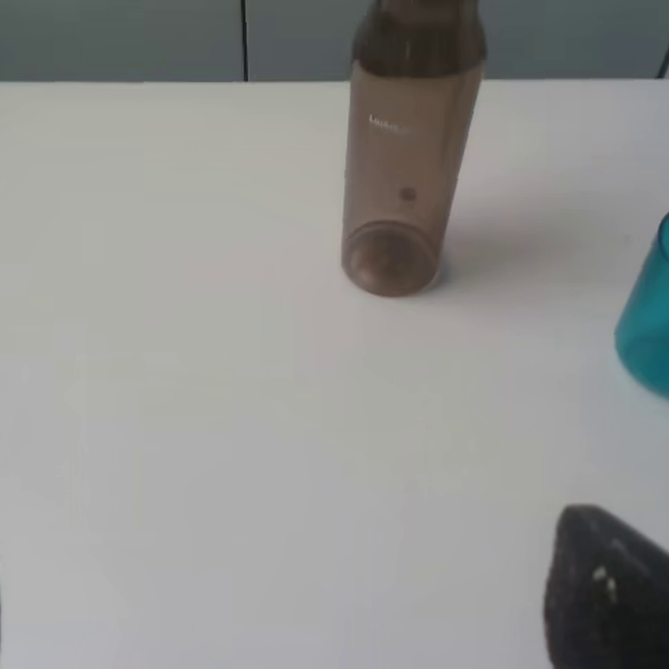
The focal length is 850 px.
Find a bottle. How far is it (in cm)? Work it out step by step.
Location: (410, 145)
Edge pixels: (348, 143), (464, 150)
Span in the image = √((464 - 348)² + (150 - 143)²) = 116 px
Actual span ≈ 6.1 cm
Distance = focal length × actual span / span in the image = 850 × 6.1 / 116 = 44.7 cm
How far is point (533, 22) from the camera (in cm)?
73.7
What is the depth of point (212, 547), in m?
0.418
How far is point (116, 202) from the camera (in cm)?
57.8
